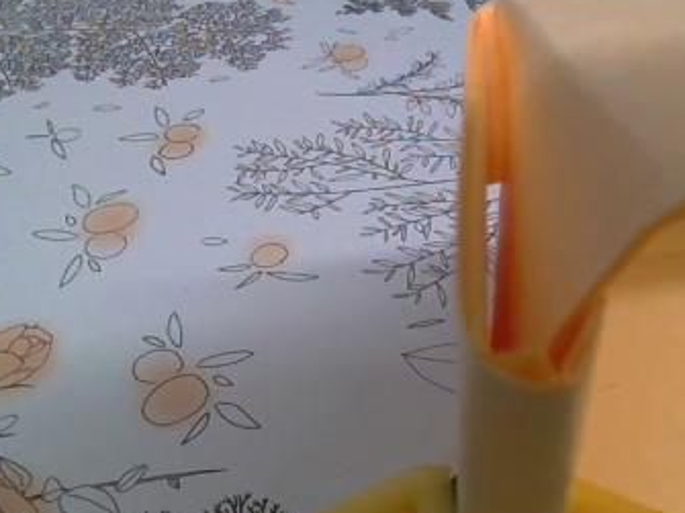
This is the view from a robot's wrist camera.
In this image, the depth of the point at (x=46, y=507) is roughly 15.1 cm.
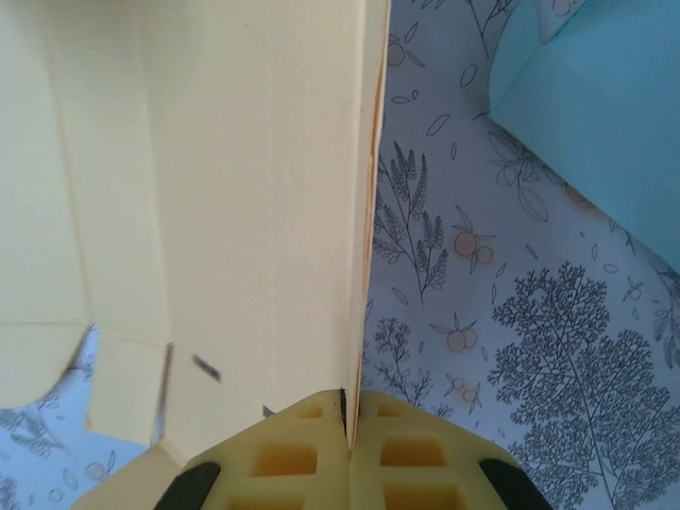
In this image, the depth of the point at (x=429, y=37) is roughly 17.6 cm.
